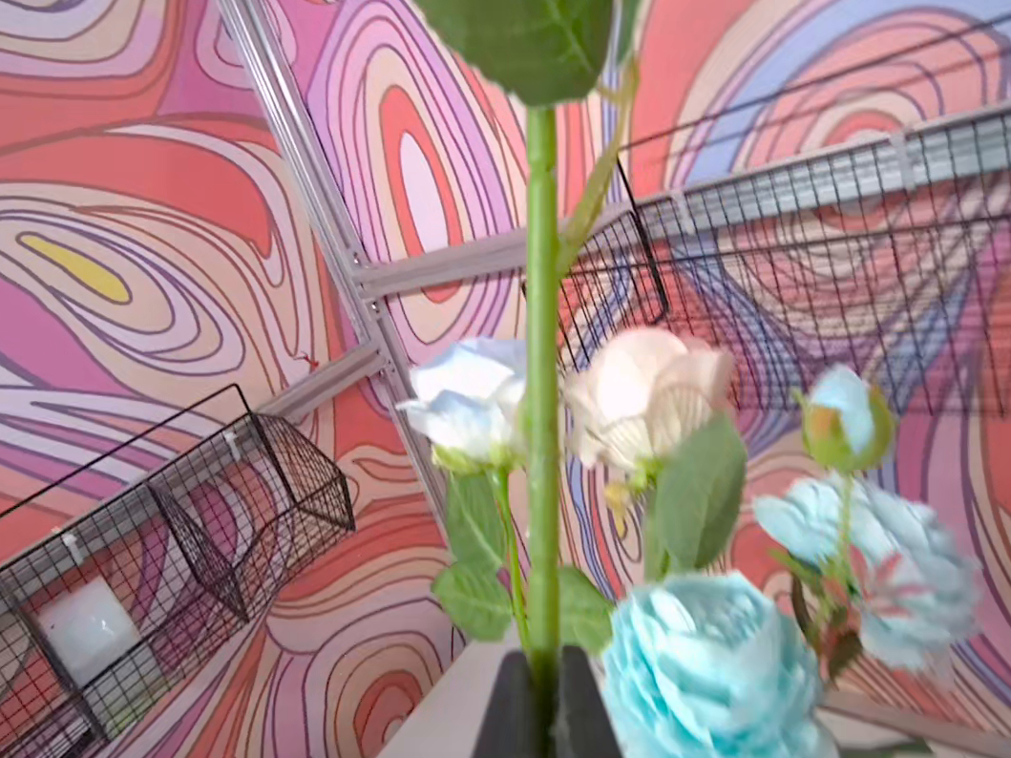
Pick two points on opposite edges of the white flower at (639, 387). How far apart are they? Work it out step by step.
True size ≈ 4.9 cm
Edges: (605, 344), (682, 440)
Apparent size = √((682 − 605)² + (440 − 344)²) = 123 px
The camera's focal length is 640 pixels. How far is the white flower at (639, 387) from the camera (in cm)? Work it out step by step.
Distance from the camera = focal length × true size ÷ apparent size = 640 × 4.9 ÷ 123 = 25.5 cm
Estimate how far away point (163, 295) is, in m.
0.671
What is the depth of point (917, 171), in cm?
38.1
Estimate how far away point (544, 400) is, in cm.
9.7
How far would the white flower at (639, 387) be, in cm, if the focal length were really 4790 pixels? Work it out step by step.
Distance from the camera = focal length × true size ÷ apparent size = 4790 × 4.9 ÷ 123 = 190.8 cm
